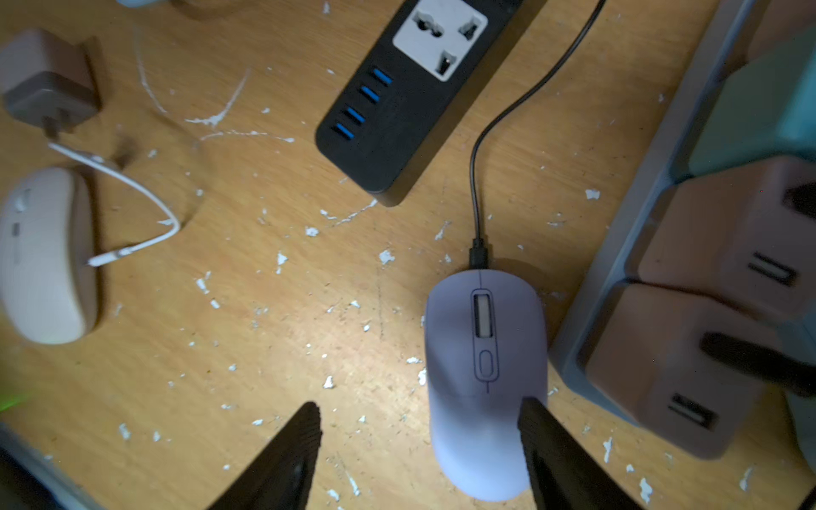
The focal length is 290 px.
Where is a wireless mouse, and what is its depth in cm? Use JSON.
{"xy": [485, 330], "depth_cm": 13.0}
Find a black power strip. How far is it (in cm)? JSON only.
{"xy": [406, 98], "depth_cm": 13.8}
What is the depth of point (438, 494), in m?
0.161
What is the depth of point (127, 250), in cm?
19.1
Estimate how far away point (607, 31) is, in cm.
15.4
